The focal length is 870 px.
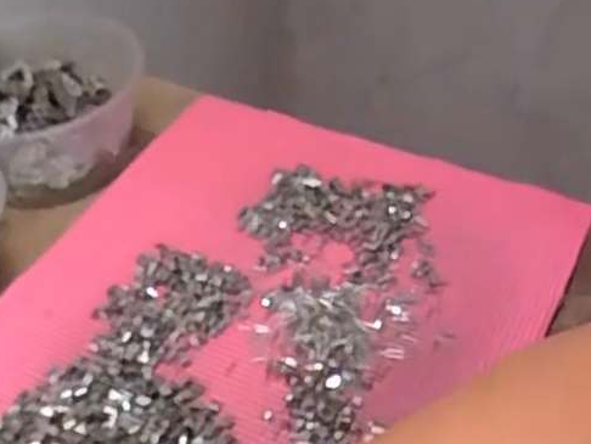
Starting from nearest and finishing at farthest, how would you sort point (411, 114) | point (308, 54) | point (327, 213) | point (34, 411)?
point (34, 411), point (327, 213), point (308, 54), point (411, 114)

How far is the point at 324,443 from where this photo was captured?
1.312 feet

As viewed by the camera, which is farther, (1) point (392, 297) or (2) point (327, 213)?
(2) point (327, 213)

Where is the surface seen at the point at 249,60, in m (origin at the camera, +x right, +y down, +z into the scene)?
(-0.077, -0.274, 1.472)

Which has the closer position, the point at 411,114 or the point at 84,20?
the point at 84,20

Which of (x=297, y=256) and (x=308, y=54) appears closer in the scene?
(x=297, y=256)

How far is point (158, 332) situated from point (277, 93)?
1150 millimetres

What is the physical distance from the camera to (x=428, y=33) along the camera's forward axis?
1419 millimetres

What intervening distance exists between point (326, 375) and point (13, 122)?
0.264 meters

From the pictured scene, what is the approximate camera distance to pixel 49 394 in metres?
0.428

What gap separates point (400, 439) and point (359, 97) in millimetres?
1373

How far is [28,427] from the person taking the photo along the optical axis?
399 mm

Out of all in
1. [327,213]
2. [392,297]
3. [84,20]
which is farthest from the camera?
[84,20]

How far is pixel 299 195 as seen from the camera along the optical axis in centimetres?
51.8

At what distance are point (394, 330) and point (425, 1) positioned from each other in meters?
1.008

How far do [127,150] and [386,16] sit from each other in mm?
922

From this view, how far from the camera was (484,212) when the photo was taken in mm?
517

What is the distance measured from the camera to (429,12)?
4.498ft

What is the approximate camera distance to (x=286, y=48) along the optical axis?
1460mm

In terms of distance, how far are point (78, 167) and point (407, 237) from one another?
0.689 feet

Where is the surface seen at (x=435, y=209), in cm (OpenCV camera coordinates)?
(8.4, -0.7, 51.5)

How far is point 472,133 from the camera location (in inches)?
67.04

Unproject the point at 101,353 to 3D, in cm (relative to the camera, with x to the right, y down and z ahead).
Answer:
(-9.8, 6.7, 44.5)
